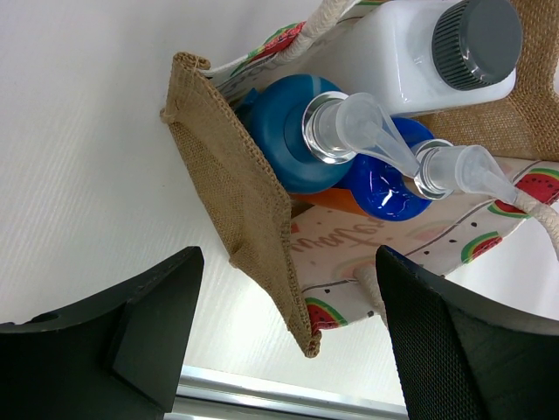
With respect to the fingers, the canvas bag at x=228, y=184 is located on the left.
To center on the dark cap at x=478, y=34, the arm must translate right.
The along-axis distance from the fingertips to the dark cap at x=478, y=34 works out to 55mm.
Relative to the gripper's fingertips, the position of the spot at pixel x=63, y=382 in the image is lower.
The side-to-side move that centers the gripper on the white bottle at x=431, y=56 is 61mm to the right.
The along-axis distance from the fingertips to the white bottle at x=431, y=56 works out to 62mm.
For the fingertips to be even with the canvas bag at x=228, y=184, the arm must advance 81mm.
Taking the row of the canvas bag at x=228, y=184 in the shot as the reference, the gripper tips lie below it.
